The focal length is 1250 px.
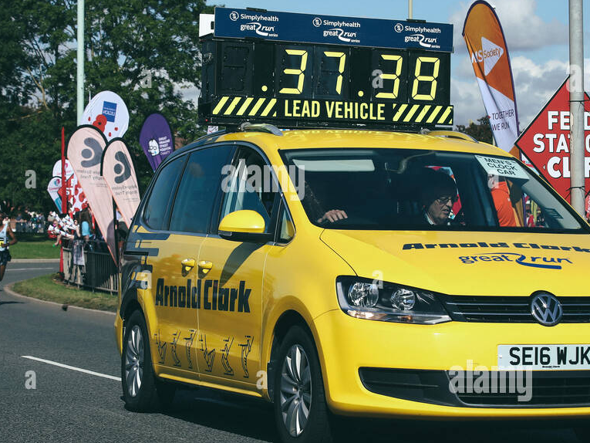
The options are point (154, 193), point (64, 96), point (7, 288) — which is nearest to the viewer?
point (154, 193)

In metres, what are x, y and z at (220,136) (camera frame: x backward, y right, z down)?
(-9.63, -0.58, -0.66)

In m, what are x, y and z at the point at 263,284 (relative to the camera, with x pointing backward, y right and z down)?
(-7.96, -0.20, 0.40)

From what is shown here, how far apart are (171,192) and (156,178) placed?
717 millimetres

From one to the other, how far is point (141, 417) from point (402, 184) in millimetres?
2949

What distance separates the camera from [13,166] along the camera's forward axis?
62.8 metres

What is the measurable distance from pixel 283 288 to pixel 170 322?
81.8 inches

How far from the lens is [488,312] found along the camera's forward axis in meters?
6.94

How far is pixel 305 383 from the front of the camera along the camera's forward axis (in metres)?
7.46

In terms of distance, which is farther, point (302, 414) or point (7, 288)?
point (7, 288)

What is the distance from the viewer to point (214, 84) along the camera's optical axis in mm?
12314

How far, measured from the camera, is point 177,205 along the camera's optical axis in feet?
32.6

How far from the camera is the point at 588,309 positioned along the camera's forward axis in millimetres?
7137

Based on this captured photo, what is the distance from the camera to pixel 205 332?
29.0 feet

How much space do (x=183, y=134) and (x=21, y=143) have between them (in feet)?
33.0

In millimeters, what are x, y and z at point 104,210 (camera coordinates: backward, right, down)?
(-23291, -3553, -209)

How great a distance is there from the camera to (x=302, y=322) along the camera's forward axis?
7463 mm

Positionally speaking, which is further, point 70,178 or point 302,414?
point 70,178

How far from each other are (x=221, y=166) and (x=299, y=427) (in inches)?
96.6

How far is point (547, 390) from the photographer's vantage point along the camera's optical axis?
22.9 ft

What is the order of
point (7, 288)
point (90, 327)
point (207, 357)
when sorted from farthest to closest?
point (7, 288) → point (90, 327) → point (207, 357)

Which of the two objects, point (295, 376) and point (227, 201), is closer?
point (295, 376)

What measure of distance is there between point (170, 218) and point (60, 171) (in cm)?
2669
